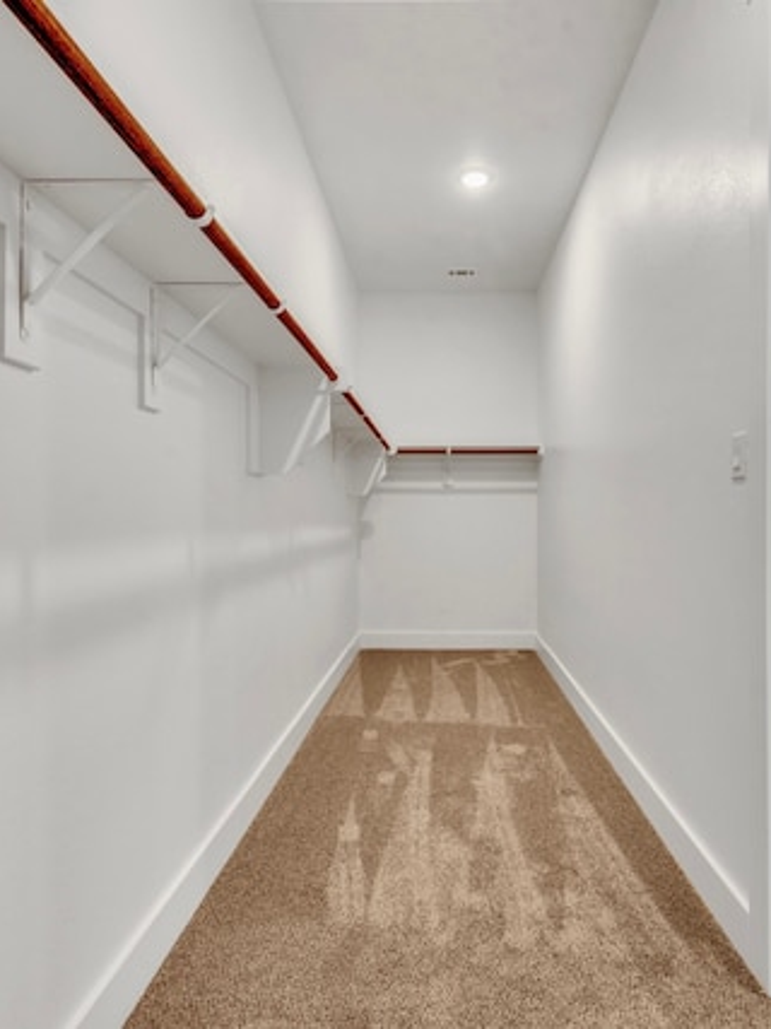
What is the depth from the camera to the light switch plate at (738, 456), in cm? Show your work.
Edge pixels: (739, 430), (738, 483)
Real span across the view ≈ 11.9 cm
Span in pixels = sqrt((739 - 738)^2 + (483 - 430)^2) = 53 px
Focal length ≈ 710 px
Distance from the camera = focal length * real span / span in pixels = 710 * 11.9 / 53 = 159.4 cm
